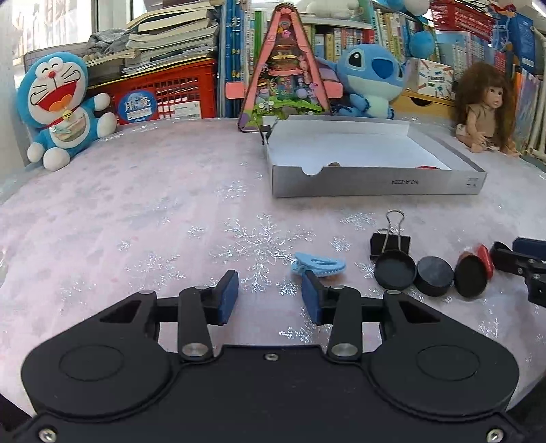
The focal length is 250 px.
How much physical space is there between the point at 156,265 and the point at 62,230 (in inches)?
5.93

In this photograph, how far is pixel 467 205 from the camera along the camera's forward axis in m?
0.253

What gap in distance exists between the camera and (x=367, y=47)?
39.0 centimetres

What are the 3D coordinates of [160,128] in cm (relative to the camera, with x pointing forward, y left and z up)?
(48.5, 23.8, 18.4)

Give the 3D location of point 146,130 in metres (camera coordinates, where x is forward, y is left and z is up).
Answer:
(0.478, 0.268, 0.180)

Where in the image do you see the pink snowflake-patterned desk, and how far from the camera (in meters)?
(136, 211), 0.242 meters

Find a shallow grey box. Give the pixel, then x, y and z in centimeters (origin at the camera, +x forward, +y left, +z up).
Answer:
(379, 185), at (25.4, -11.5, 3.1)

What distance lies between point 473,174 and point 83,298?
0.440m

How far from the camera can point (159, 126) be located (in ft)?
1.605

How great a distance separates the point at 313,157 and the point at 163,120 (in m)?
0.358

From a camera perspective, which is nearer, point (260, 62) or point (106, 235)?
point (106, 235)

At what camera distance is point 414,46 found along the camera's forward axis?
46.4 cm

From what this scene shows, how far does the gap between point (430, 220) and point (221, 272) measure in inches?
8.28

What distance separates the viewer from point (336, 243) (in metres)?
0.204

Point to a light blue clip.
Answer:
[319,265]

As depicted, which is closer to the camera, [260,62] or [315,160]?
[315,160]

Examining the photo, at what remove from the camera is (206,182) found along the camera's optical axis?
11.31 inches

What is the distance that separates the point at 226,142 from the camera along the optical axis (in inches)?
15.65

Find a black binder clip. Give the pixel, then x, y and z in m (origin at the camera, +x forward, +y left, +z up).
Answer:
[390, 242], at (0.187, -0.094, -0.022)

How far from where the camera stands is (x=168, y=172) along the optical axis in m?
0.312

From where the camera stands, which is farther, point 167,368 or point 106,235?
point 106,235
